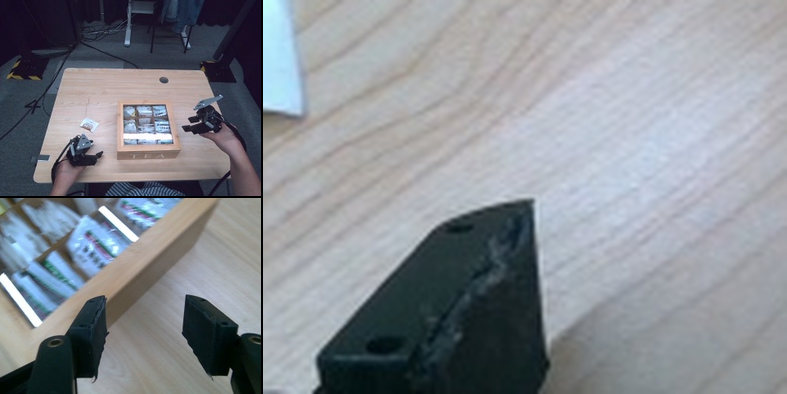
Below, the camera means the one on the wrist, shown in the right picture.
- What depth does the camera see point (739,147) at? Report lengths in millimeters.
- About 117 millimeters from the camera.
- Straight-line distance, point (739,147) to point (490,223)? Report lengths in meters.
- My estimate is 0.045 meters.
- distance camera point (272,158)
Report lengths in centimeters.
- I'd estimate 13.2 centimeters.
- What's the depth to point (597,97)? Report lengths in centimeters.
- 12.6 centimeters from the camera.
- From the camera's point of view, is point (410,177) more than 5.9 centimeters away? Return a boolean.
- true
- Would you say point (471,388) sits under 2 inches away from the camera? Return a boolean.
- false
